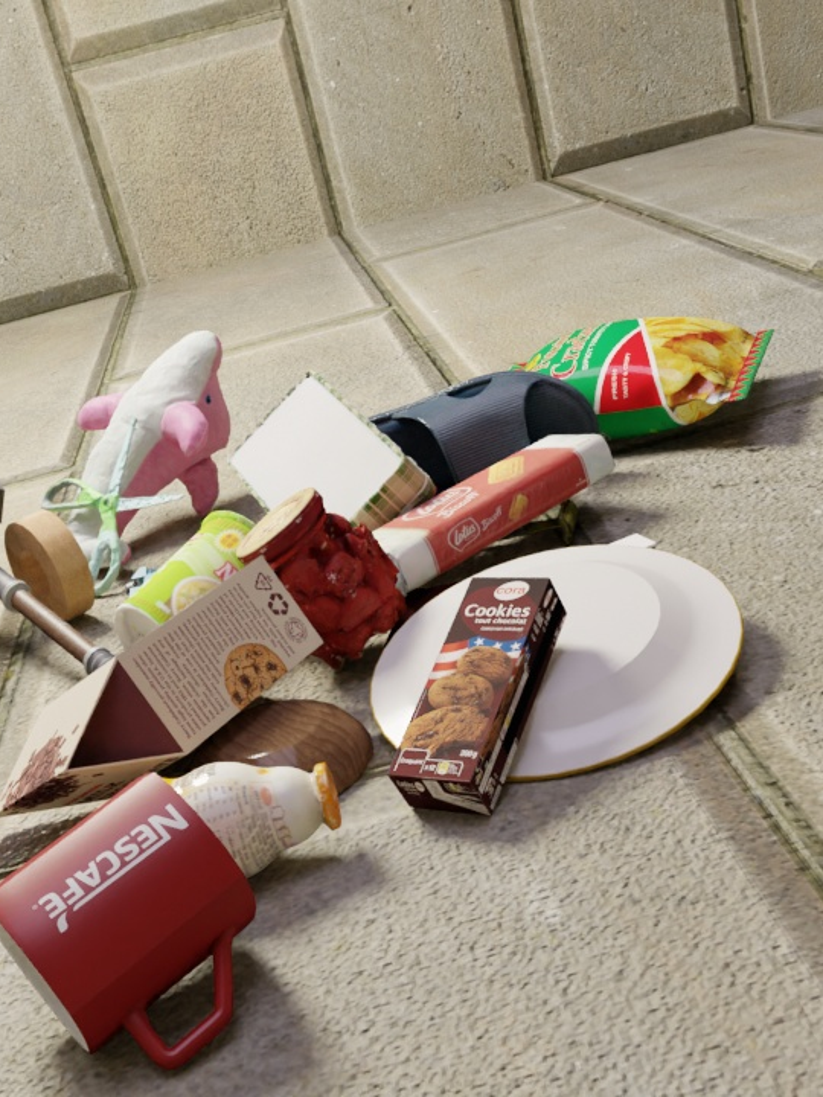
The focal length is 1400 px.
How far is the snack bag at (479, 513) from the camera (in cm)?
105.2
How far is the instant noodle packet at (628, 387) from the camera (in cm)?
126.8
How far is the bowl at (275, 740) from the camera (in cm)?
83.7
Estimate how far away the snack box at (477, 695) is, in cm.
78.3
